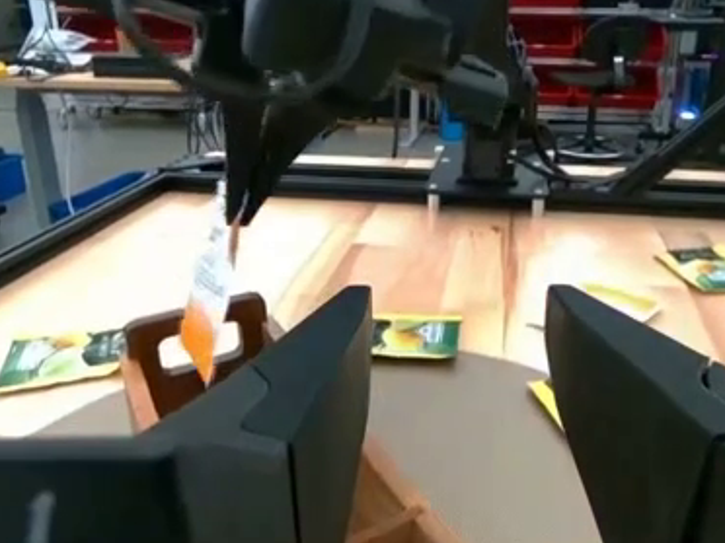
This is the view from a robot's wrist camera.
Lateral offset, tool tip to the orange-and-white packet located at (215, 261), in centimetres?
Looks like 9.4cm to the left.
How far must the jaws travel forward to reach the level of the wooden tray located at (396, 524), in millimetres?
That'd be 62mm.
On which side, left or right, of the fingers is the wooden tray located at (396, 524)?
That's left.
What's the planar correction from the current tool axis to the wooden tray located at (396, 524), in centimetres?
Shift 1.3cm to the left and 11.3cm down.
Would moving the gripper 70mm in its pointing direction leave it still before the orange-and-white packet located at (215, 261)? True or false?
true
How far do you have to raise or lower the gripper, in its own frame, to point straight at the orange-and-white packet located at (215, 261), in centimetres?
You'd move 6.1cm down.
